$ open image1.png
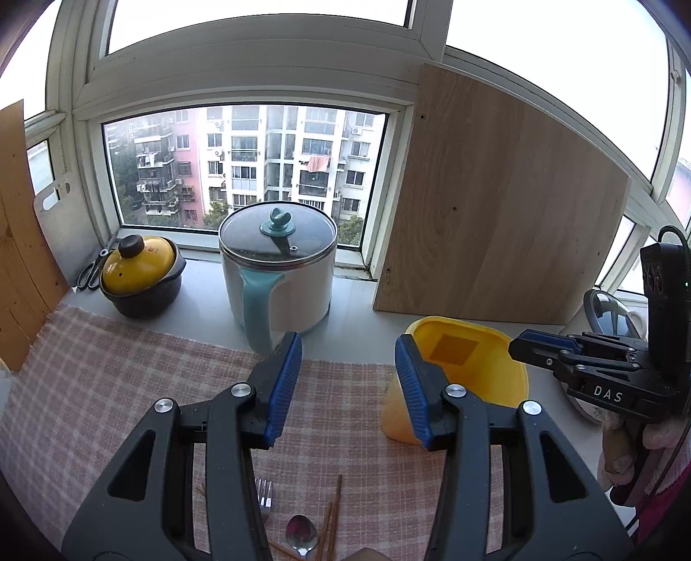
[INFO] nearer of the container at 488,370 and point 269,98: The container at 488,370
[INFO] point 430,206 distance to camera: 14.6 inches
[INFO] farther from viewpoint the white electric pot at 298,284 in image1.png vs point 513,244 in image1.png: Point 513,244 in image1.png
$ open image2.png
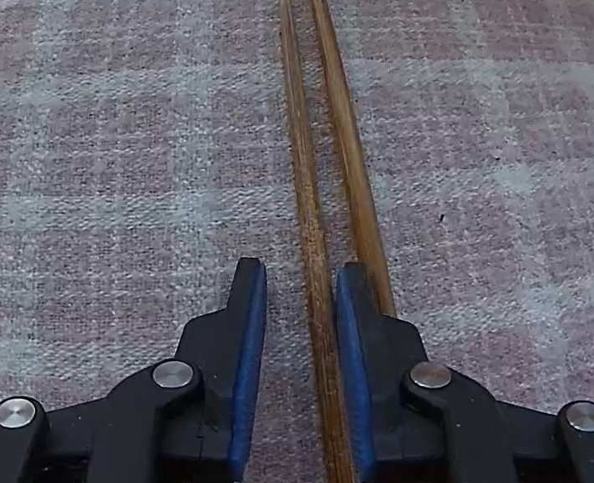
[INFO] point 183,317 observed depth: 5.0 inches
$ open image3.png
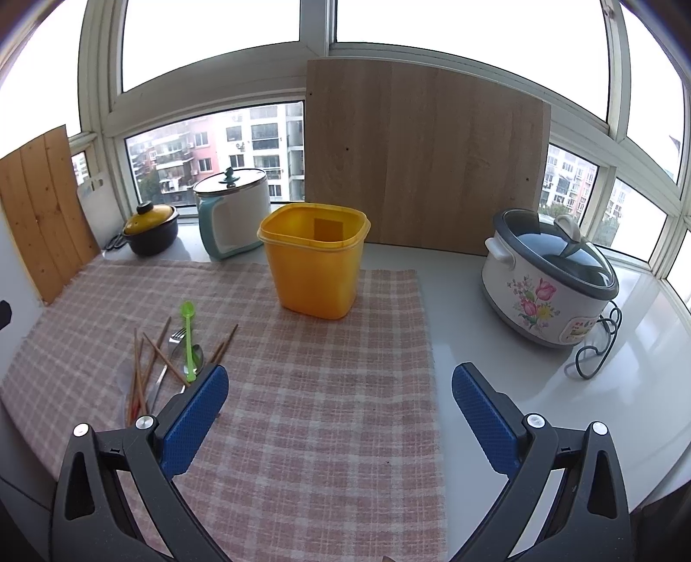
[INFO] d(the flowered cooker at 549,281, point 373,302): 11.2 inches
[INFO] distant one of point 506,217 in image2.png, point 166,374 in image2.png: Point 506,217 in image2.png
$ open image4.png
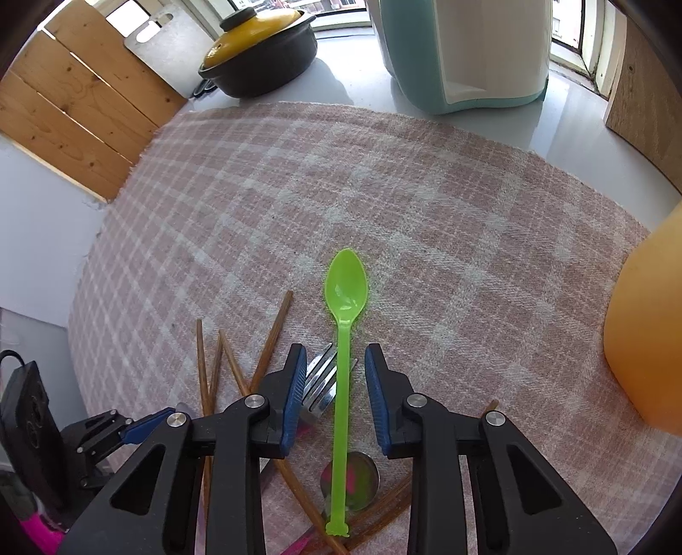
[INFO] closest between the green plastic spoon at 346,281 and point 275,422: Point 275,422
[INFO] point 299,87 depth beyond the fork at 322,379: 4.2 inches
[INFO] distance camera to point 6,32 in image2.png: 5.5 inches
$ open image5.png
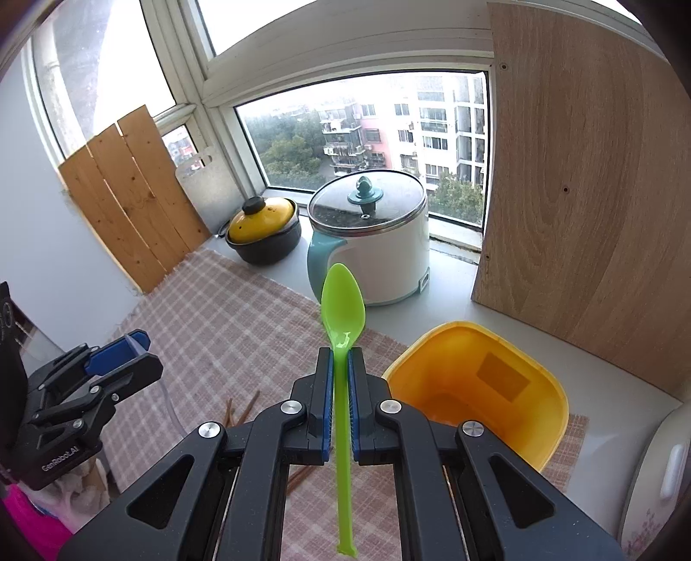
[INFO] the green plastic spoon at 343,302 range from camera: 5.1 inches
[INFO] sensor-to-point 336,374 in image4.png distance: 5.5 inches
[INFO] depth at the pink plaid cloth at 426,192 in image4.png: 6.1 inches
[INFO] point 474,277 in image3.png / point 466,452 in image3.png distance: 14.2 inches
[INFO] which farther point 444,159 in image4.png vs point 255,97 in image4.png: Point 255,97 in image4.png
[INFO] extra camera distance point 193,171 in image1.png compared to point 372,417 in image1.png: 5.4 inches
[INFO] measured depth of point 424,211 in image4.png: 6.0 inches
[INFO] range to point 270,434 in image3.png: 10.2 inches
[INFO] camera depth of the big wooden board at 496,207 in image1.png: 14.5 inches
